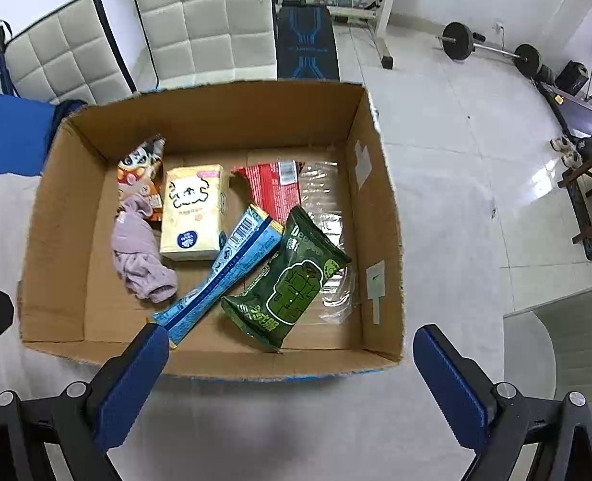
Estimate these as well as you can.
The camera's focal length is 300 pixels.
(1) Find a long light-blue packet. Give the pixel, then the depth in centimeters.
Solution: (225, 276), 25.6 centimetres
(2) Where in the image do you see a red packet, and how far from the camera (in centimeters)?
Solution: (273, 187), 28.7 centimetres
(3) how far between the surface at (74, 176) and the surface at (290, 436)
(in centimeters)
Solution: 35.9 centimetres.
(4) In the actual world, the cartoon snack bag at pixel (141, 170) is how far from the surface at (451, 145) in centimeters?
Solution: 135.6 centimetres.
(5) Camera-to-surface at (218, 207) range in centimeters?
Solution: 27.2 centimetres.
